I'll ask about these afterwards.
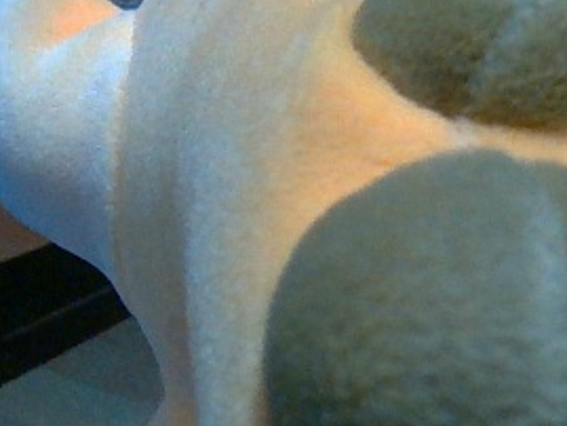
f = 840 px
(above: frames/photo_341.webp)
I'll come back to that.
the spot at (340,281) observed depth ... 6.2 cm.
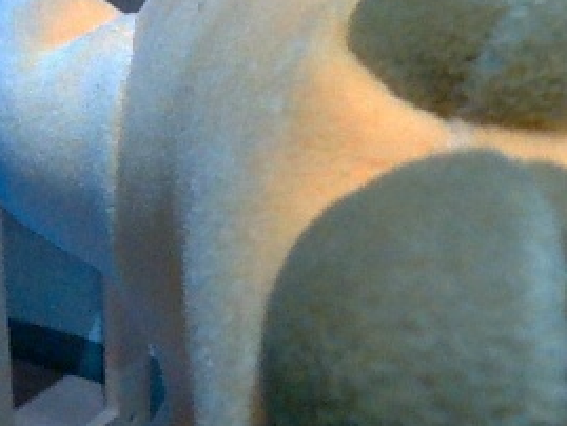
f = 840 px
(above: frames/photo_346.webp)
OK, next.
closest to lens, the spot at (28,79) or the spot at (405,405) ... The spot at (405,405).
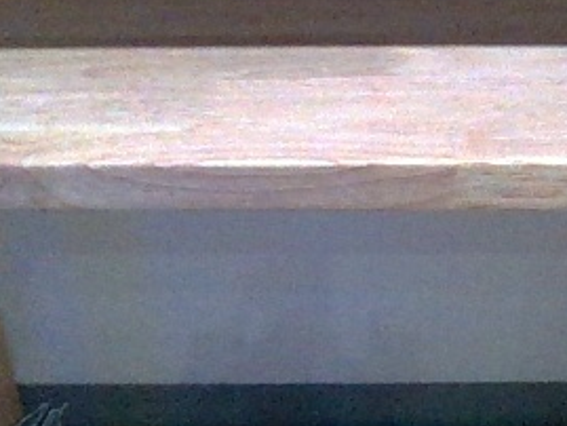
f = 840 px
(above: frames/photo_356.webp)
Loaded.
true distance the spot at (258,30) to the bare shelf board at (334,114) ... 10.7 cm.
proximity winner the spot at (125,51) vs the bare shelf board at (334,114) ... The bare shelf board at (334,114).
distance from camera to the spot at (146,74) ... 34.9 cm.
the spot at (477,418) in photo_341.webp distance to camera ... 5.5 cm.
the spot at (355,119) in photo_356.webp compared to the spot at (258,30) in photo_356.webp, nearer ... The spot at (355,119) in photo_356.webp.
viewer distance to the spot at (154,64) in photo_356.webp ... 35.9 cm.
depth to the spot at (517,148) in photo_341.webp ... 6.4 cm.
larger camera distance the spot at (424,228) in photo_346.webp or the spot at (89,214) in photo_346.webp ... The spot at (89,214) in photo_346.webp.
